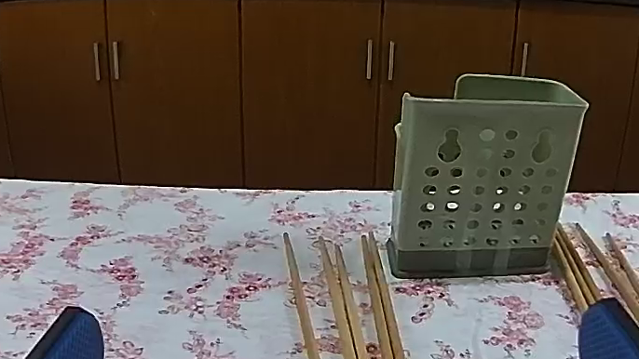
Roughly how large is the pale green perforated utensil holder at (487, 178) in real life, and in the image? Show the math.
Physical span ≈ 15.7 cm
Edge pixels: (480, 276), (495, 74)
Apparent span = √((495 − 480)² + (276 − 74)²) = 203 px
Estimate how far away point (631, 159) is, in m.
1.685
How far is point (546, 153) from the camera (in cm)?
39.5
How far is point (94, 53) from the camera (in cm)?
149.3
